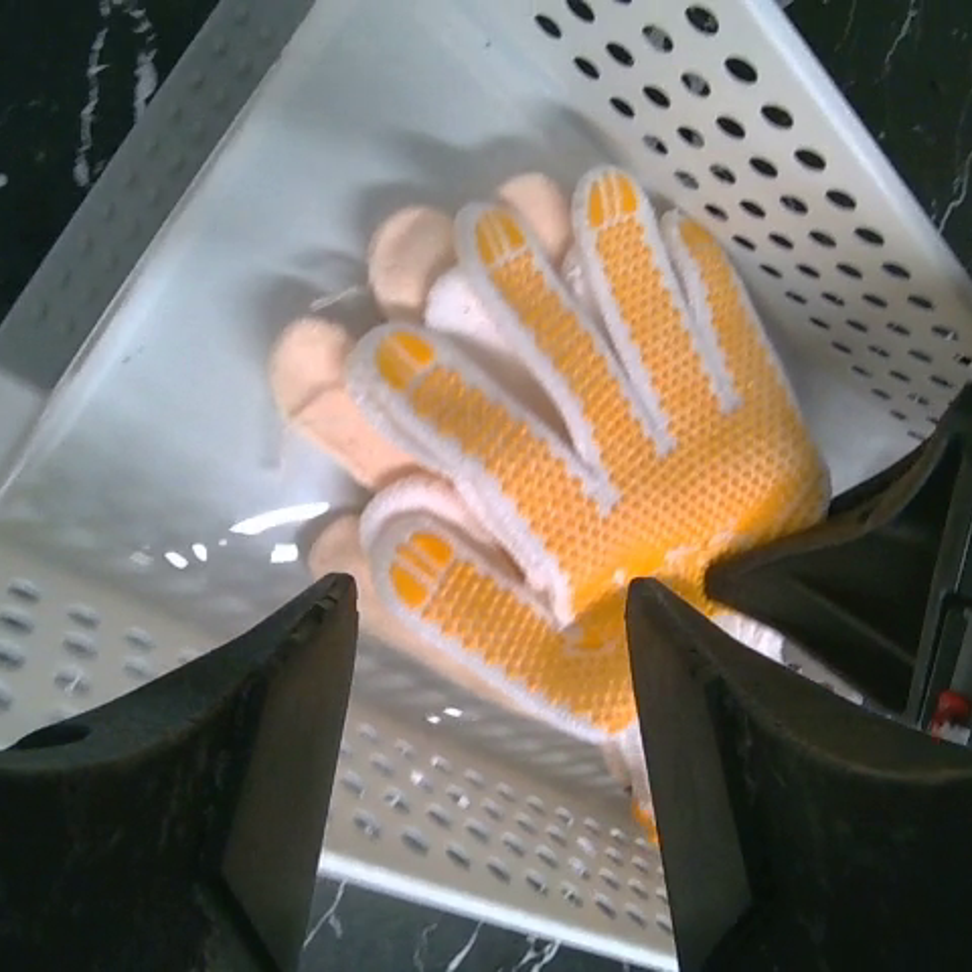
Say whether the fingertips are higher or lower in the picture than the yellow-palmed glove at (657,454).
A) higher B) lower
B) lower
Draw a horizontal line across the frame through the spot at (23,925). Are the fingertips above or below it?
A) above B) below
A) above
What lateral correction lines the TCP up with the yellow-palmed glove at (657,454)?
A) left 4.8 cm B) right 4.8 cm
B) right 4.8 cm
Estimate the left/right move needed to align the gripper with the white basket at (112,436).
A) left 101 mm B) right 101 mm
A) left 101 mm
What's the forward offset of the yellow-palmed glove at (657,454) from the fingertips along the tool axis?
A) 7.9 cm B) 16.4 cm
A) 7.9 cm
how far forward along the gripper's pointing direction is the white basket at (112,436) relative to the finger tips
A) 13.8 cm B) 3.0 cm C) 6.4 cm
C) 6.4 cm
